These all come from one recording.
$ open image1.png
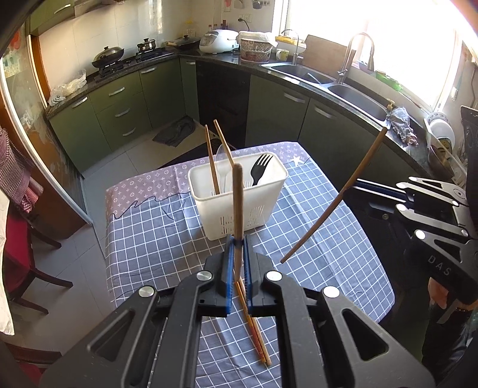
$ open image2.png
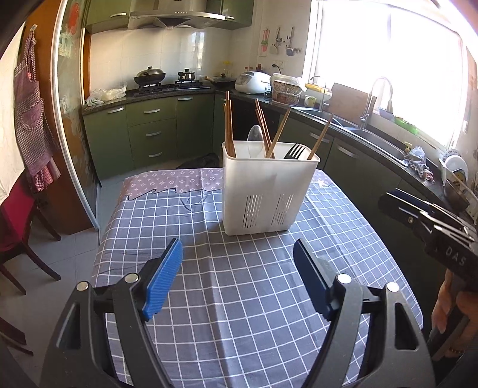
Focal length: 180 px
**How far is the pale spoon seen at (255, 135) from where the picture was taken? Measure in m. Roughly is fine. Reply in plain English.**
In camera coordinates, the pale spoon seen at (255, 135) has a depth of 0.28 m.

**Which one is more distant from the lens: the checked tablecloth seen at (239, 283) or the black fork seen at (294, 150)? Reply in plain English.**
Between the checked tablecloth seen at (239, 283) and the black fork seen at (294, 150), the more distant from the lens is the black fork.

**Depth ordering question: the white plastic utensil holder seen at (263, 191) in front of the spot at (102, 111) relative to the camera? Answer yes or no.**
yes

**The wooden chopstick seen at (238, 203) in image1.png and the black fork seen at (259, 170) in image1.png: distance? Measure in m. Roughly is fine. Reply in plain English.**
distance from the wooden chopstick seen at (238, 203) in image1.png to the black fork seen at (259, 170) in image1.png is roughly 0.22 m

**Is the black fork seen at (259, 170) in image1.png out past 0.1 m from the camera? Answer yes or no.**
yes

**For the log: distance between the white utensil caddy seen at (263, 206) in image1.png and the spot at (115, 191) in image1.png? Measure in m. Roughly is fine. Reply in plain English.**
distance from the white utensil caddy seen at (263, 206) in image1.png to the spot at (115, 191) in image1.png is roughly 0.40 m

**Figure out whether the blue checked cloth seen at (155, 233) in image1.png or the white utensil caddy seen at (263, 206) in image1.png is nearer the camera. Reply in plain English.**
Between the white utensil caddy seen at (263, 206) in image1.png and the blue checked cloth seen at (155, 233) in image1.png, the lens is nearest to the white utensil caddy.

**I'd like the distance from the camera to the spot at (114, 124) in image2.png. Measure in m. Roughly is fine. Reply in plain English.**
In camera coordinates, the spot at (114, 124) in image2.png has a depth of 1.24 m.

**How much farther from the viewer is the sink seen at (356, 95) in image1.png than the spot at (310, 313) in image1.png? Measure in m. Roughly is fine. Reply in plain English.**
The depth offset of the sink seen at (356, 95) in image1.png relative to the spot at (310, 313) in image1.png is 0.78 m.

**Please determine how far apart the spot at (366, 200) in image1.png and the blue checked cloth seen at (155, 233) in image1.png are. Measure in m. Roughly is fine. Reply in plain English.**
As the crow flies, the spot at (366, 200) in image1.png to the blue checked cloth seen at (155, 233) in image1.png is 0.39 m.

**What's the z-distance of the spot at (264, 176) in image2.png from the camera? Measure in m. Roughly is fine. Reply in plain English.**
The z-distance from the camera to the spot at (264, 176) in image2.png is 0.25 m.

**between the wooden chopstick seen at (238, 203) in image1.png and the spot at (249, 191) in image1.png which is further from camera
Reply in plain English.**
Of the wooden chopstick seen at (238, 203) in image1.png and the spot at (249, 191) in image1.png, the more remote from the camera is the spot at (249, 191) in image1.png.

